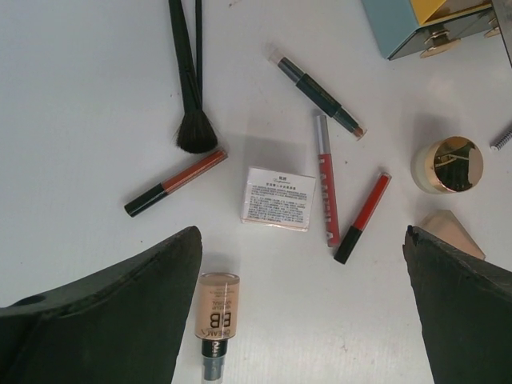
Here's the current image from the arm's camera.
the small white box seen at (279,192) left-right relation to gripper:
left
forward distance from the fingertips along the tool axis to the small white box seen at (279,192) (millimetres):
104
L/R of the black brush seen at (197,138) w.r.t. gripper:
left
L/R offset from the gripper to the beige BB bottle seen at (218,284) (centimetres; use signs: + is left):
8
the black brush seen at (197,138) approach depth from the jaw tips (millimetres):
159
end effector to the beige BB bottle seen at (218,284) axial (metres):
0.05
